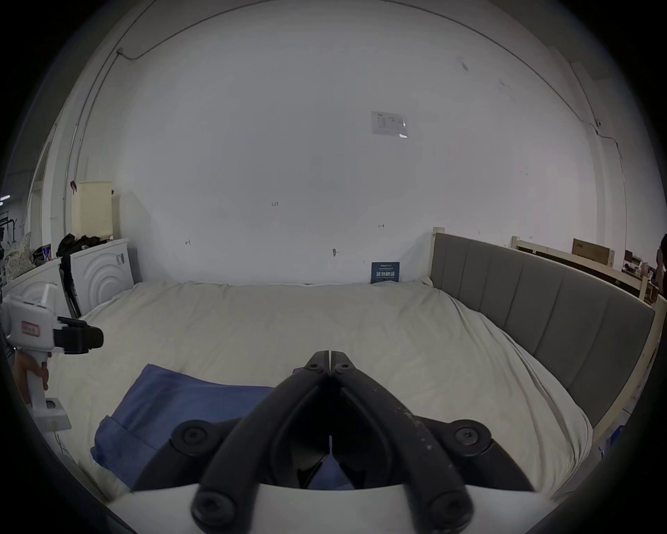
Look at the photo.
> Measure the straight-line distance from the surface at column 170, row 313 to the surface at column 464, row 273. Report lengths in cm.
~131 centimeters
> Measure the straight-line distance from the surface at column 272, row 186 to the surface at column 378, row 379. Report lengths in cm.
~106 centimeters
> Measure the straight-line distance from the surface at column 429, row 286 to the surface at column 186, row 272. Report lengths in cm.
~157 centimeters
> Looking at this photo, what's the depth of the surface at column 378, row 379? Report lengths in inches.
~17 inches
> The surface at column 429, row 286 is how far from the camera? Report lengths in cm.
~101 centimeters
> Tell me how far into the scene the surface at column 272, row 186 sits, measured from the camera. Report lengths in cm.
~103 centimeters
